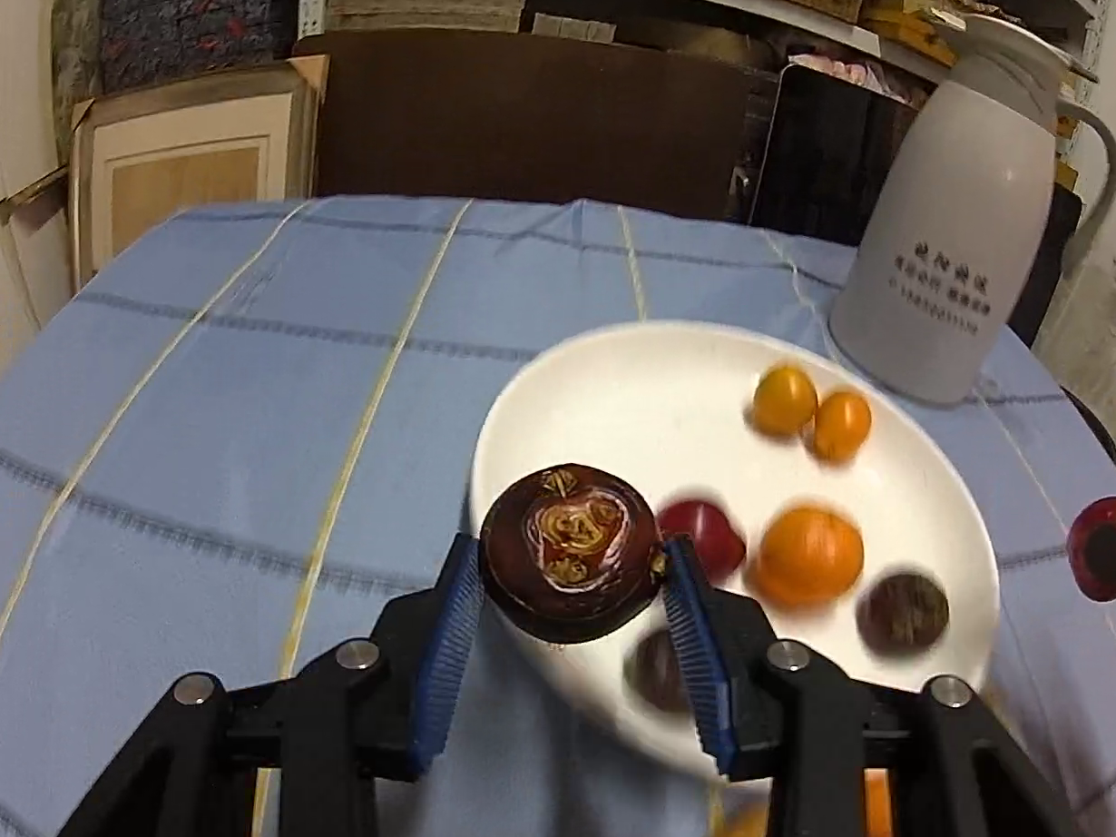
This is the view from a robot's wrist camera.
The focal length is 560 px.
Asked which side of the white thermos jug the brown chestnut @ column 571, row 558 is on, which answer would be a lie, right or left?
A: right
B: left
A: right
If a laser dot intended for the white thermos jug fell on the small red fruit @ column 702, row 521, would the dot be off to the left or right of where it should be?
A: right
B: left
B: left
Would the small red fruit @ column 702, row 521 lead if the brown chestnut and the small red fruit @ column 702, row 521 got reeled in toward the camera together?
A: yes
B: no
B: no
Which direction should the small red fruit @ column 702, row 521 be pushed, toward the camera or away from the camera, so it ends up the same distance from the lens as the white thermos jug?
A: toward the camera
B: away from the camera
B: away from the camera
